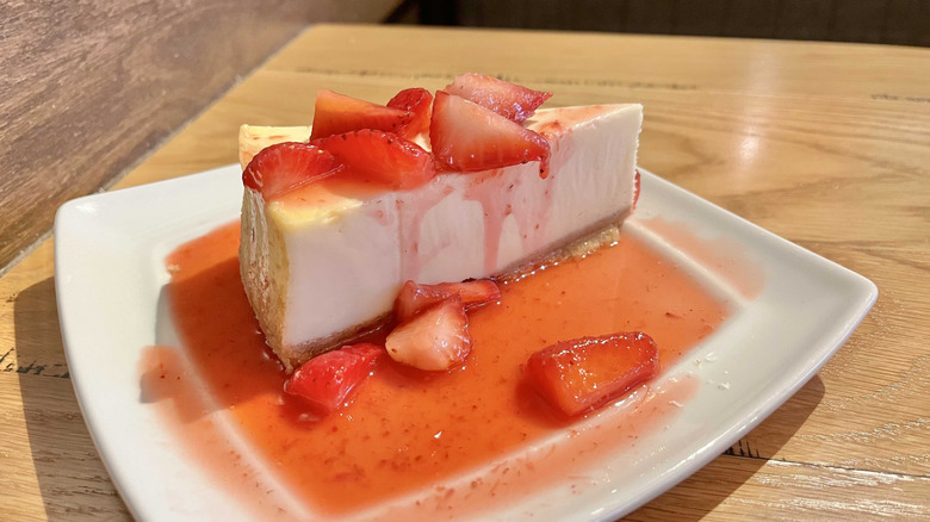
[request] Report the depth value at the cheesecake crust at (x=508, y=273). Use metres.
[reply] 0.263 m
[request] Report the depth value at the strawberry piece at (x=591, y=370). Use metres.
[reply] 0.215 m
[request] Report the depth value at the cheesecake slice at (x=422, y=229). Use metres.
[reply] 0.236 m
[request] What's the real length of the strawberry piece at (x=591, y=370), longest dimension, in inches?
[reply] 1.1 in
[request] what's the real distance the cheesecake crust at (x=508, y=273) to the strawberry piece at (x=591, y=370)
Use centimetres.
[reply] 5.5 cm
